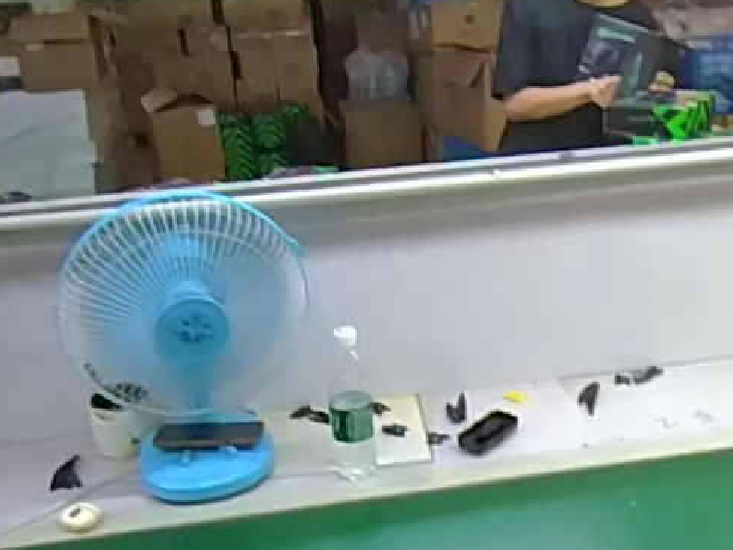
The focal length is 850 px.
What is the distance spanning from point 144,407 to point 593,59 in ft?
4.623

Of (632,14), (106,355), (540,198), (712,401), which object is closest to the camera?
(106,355)

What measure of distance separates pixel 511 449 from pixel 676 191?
62.2cm

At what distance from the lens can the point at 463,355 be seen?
1716 millimetres

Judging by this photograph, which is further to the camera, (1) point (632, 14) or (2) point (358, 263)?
(1) point (632, 14)

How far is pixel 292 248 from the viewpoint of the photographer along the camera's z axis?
1176 millimetres

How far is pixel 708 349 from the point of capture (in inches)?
65.29

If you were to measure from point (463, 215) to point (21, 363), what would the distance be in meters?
0.889

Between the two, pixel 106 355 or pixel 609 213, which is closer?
pixel 106 355

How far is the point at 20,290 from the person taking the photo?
5.125 feet

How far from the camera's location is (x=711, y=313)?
165.2 centimetres

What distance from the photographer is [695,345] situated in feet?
5.440

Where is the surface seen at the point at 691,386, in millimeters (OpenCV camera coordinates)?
(562, 192, 1451)

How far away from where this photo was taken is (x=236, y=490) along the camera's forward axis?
1.287 meters

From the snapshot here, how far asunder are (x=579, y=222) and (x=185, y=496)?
35.20 inches

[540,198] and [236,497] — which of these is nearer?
[236,497]

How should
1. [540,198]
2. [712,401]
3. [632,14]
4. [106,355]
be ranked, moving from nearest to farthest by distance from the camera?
[106,355] < [712,401] < [540,198] < [632,14]

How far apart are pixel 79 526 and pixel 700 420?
955 millimetres

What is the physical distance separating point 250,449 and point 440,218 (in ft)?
1.949

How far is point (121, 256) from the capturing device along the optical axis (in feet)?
3.661

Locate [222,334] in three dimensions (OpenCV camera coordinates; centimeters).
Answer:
(-19.6, 8.2, 115.8)

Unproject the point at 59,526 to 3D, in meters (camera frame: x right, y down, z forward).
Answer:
(-0.420, 0.345, 1.160)

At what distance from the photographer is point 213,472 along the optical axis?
126.5 centimetres
